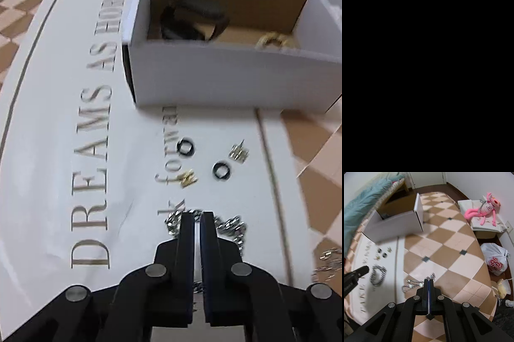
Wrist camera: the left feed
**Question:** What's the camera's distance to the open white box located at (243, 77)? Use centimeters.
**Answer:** Its depth is about 16.9 centimeters.

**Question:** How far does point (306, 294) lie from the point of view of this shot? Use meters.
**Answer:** It's roughly 0.065 meters from the lens.

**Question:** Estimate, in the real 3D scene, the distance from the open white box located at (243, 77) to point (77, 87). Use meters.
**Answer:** I get 0.144 meters.

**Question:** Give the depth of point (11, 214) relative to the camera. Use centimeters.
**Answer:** It's about 17.2 centimeters away.

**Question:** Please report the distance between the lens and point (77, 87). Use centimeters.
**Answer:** 21.4 centimeters or so.

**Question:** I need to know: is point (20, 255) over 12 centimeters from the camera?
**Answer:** yes

